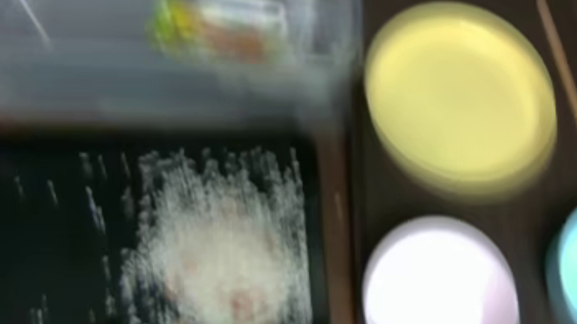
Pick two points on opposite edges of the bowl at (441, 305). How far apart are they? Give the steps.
Physical size ~ 12.0 cm
Opposite edges: (364, 310), (518, 310)
Size in the image = 518 - 364 = 154 px
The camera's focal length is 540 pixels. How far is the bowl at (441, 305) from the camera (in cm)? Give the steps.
Distance = focal length * physical size / size in the image = 540 * 12.0 / 154 = 42.1 cm
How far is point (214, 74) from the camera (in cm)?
41.9
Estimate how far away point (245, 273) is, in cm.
42.1
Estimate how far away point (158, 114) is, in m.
0.45
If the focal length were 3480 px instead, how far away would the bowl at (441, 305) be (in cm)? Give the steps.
Distance = focal length * physical size / size in the image = 3480 * 12.0 / 154 = 271.2 cm
